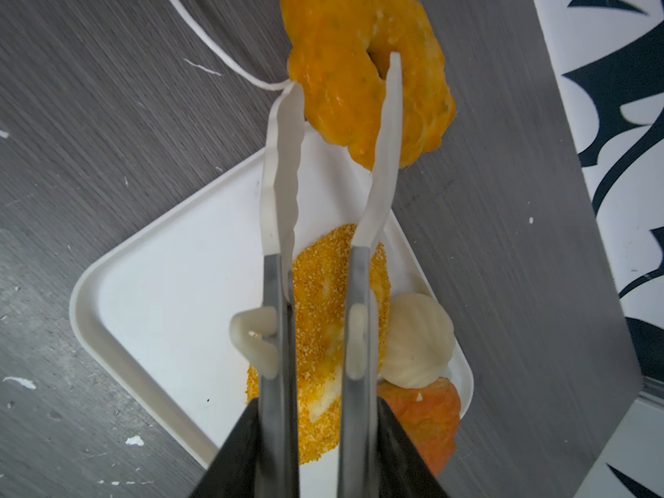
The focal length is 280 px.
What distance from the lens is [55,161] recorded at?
0.511ft

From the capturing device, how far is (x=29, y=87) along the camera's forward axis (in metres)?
0.149

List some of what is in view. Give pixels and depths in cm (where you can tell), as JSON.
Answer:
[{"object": "orange-brown loaf", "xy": [420, 414], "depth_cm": 25.1}, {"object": "white cord handle", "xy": [218, 51]}, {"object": "cream bun", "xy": [416, 340], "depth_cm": 22.6}, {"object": "white tray", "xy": [162, 293], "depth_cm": 18.2}]

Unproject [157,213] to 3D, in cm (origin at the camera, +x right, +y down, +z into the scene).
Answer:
(-11.6, -2.2, 17.9)

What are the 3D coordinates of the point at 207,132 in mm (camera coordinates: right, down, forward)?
(-86, -74, 187)

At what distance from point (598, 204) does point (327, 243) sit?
0.435m

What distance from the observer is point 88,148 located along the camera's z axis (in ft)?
0.530

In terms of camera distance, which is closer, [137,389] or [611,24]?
[137,389]

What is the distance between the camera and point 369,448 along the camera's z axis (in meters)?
0.074

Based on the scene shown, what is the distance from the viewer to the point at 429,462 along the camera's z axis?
23.6 cm

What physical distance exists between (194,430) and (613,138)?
0.532 m

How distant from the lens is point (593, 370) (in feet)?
1.391

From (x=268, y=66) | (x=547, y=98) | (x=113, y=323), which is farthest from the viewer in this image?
(x=547, y=98)

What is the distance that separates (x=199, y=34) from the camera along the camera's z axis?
17.9 cm

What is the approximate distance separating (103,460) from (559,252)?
492mm

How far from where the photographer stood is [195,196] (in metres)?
0.176

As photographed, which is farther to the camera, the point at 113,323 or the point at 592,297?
the point at 592,297

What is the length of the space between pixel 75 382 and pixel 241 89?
8.29 inches
